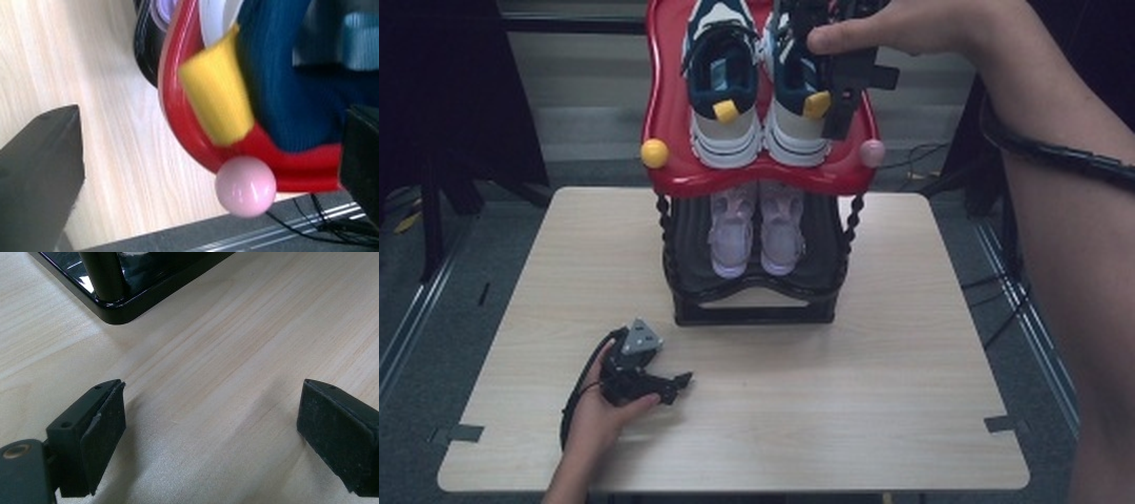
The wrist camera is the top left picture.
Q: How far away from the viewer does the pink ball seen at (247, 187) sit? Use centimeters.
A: ~17.7 centimeters
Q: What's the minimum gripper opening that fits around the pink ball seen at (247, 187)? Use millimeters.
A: ~30 millimeters
